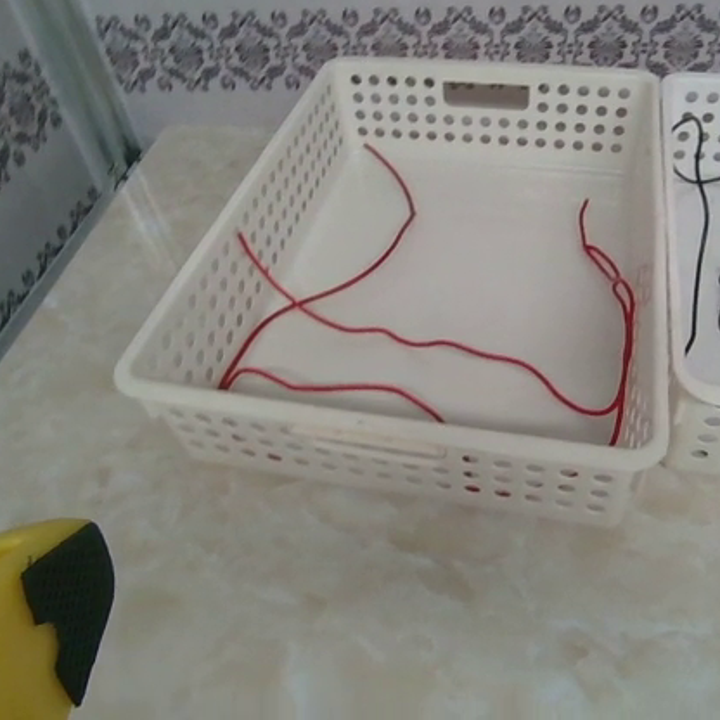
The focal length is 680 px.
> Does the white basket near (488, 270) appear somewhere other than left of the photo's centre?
yes
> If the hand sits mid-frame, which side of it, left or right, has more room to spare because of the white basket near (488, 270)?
left
